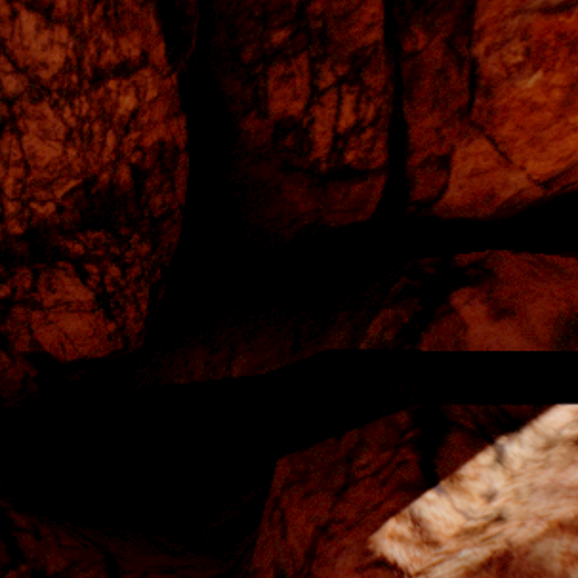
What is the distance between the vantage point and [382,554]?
168 inches

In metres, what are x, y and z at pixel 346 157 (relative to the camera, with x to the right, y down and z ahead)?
(0.58, -1.50, 7.13)

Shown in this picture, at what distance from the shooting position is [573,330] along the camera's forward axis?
21.6 ft

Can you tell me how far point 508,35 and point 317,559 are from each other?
5.45 meters

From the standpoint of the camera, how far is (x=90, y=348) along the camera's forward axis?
7.70m

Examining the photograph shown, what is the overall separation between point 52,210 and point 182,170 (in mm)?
1535

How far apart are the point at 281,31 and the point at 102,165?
227 cm

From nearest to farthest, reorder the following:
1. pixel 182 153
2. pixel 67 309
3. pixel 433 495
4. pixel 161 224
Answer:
pixel 433 495, pixel 182 153, pixel 161 224, pixel 67 309

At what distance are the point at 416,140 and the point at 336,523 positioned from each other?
4.44 metres

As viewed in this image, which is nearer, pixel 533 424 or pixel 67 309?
pixel 533 424

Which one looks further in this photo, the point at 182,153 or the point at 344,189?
the point at 344,189

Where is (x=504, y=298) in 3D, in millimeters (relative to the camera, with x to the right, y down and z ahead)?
(2173, 90, 6977)

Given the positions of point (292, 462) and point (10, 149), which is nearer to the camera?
point (292, 462)

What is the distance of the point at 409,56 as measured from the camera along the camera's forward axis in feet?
22.0

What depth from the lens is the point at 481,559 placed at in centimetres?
401

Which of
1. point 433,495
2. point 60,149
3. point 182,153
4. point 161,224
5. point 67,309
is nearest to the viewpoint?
point 433,495

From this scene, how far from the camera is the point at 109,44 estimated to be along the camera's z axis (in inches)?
218

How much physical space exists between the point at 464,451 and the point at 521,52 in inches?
166

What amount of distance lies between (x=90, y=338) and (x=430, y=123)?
478cm

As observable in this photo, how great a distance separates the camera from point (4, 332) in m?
7.47

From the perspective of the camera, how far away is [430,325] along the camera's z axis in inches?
284

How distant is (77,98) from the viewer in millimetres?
5752

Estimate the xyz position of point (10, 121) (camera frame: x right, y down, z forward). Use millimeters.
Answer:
(-2884, -1743, 5859)
